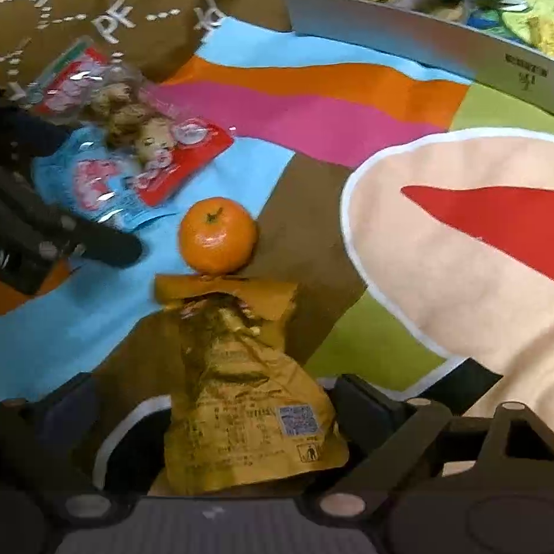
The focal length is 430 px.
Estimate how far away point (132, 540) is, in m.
0.05
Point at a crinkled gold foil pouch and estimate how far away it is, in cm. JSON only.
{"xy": [248, 418], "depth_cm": 12.8}
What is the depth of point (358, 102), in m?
0.20
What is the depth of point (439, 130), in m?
0.18
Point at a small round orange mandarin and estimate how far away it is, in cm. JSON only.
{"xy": [217, 236], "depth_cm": 18.7}
